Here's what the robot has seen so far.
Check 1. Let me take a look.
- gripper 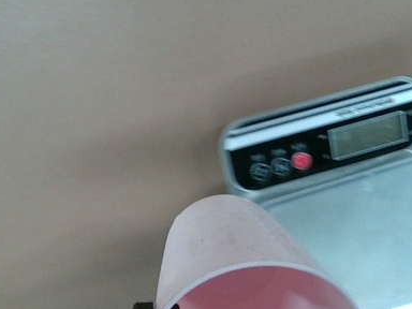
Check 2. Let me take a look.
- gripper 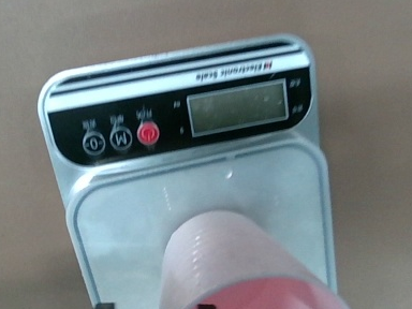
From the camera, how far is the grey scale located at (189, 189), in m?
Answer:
The depth at the grey scale located at (189, 189) is 0.225 metres.
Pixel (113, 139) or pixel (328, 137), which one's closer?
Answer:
Looking at pixel (328, 137) and pixel (113, 139), the camera sits closer to pixel (113, 139).
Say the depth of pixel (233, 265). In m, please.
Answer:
The camera's distance to pixel (233, 265) comes out to 0.160 metres.
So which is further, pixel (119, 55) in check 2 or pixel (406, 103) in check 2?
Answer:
Seen from the camera, of pixel (119, 55) in check 2 and pixel (406, 103) in check 2 the further one is pixel (406, 103) in check 2.
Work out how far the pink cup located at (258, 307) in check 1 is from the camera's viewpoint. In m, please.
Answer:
Relative to the camera, the pink cup located at (258, 307) in check 1 sits at a depth of 0.199 metres.
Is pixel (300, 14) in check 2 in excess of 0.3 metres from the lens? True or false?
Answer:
false
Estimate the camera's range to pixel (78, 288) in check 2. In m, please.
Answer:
The z-distance from the camera to pixel (78, 288) in check 2 is 0.261 metres.
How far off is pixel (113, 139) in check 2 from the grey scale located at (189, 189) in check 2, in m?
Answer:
Between the grey scale located at (189, 189) in check 2 and pixel (113, 139) in check 2, the distance is 0.049 metres.
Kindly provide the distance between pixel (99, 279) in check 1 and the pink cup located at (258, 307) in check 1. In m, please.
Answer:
The real-world distance between pixel (99, 279) in check 1 and the pink cup located at (258, 307) in check 1 is approximately 0.147 metres.
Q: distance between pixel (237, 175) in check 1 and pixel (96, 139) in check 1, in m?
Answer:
The vector from pixel (237, 175) in check 1 to pixel (96, 139) in check 1 has a length of 0.099 metres.
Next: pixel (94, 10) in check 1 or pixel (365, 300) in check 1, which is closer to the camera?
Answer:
Comparing pixel (94, 10) in check 1 with pixel (365, 300) in check 1, the nearer to the camera is pixel (94, 10) in check 1.
